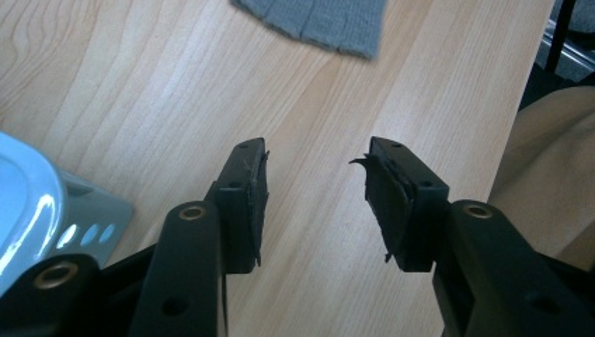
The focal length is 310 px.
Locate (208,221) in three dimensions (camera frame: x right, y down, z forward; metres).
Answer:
(-0.021, 0.013, 0.073)

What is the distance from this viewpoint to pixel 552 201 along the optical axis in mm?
191

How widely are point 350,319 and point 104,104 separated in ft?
0.576

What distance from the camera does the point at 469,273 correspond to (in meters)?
0.063

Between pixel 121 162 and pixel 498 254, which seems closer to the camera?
pixel 498 254

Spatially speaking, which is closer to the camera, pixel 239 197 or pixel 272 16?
pixel 239 197

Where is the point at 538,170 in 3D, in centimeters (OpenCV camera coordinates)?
(16.1, 0.1, 20.2)

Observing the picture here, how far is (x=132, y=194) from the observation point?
157 mm

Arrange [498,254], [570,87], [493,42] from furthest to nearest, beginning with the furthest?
[570,87] > [493,42] > [498,254]

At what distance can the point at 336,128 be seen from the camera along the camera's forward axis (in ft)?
0.589

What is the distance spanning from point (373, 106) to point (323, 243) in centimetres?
8.8

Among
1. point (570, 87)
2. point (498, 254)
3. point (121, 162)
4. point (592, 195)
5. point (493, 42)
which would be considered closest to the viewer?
point (498, 254)

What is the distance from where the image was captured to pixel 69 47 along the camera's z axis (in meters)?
0.168

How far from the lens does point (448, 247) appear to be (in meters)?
0.077

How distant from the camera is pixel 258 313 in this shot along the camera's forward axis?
0.509ft

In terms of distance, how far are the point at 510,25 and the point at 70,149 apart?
287 mm

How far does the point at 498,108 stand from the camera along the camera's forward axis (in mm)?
198

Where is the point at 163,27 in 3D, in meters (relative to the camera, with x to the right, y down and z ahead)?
(-0.079, -0.083, 0.178)

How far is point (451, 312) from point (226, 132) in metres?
0.137

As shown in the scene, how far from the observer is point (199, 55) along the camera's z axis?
177 mm

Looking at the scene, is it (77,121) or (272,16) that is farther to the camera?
(272,16)

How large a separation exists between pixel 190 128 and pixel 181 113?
0.010 m

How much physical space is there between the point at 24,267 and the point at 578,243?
0.257 metres
